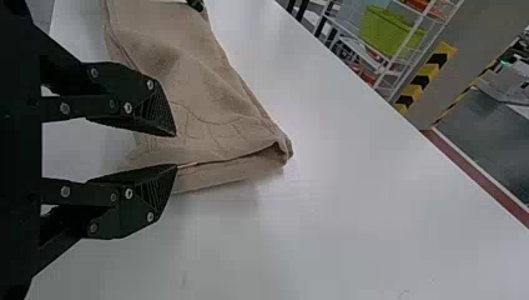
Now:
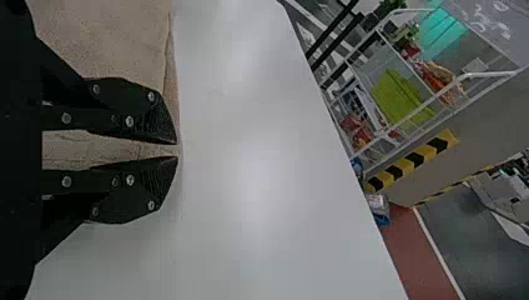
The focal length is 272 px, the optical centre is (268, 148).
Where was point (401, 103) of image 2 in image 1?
[391, 34]
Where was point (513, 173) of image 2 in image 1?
[515, 59]
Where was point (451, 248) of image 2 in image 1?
[479, 151]
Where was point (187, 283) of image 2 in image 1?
[342, 216]
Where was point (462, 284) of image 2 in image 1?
[501, 179]
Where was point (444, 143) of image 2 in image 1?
[444, 55]
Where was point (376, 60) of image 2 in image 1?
[349, 3]
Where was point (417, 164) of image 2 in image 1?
[423, 85]
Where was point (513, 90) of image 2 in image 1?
out of view
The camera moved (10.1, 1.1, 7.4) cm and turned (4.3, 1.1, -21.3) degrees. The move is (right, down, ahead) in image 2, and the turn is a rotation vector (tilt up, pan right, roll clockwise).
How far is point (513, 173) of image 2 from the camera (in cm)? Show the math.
Same point in image 1: (515, 59)
Lens distortion: small
With the camera's turn undone = (515, 59) rotated by (-4.3, -1.1, 21.3) degrees = (515, 173)
Shift in x = 515 - 513 = 2 px, too small to triangulate
Depth ~ 713.6 cm
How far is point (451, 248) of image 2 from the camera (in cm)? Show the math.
Same point in image 1: (479, 151)
Lens distortion: small
With the camera's turn undone = (479, 151) rotated by (-4.3, -1.1, 21.3) degrees = (455, 246)
Shift in x = 455 - 451 = 4 px, too small to triangulate
Depth ~ 293.4 cm
